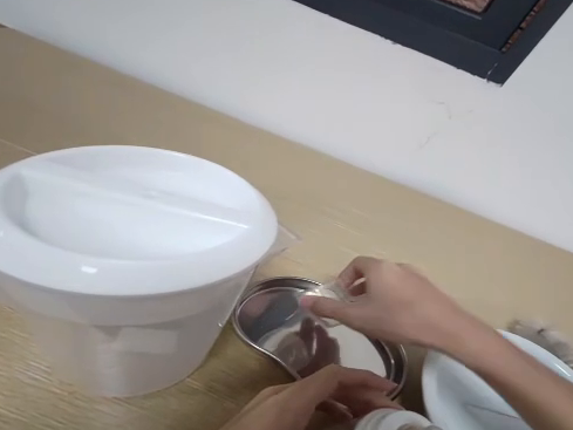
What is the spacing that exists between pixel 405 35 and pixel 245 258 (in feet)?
2.106

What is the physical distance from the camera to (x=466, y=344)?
211mm

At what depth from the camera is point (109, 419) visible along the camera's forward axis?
0.270 meters

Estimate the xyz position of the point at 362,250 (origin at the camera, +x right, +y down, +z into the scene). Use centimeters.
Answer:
(10.7, 6.7, 49.4)

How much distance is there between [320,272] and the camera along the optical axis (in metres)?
0.444

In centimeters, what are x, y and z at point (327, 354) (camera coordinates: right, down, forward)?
(5.4, 23.6, 44.7)

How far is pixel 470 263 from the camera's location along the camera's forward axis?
1.750 feet

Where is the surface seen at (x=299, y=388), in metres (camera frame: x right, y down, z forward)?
(0.008, 0.139, 0.212)

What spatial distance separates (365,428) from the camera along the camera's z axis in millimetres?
208

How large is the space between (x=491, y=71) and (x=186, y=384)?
701 millimetres

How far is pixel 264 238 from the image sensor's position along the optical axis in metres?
0.186

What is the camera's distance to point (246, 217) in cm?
18.8

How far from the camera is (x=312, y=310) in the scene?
29.5cm

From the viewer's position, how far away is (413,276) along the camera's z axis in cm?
27.1
